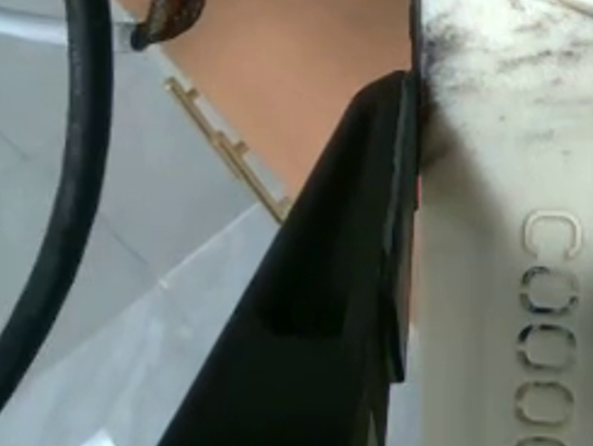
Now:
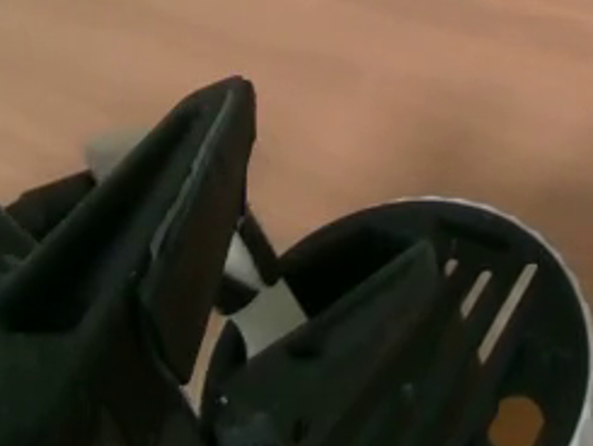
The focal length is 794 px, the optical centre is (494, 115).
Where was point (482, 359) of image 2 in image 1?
out of view
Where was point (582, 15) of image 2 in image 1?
out of view
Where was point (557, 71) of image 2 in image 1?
out of view
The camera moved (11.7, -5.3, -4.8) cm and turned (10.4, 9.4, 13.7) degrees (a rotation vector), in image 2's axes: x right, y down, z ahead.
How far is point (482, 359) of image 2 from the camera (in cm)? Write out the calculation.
Same point in image 1: out of view, so can't triangulate
Depth by eye ≈ 30.7 cm
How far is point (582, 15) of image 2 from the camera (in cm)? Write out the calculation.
Same point in image 1: out of view, so can't triangulate
Depth by eye ≈ 76.8 cm
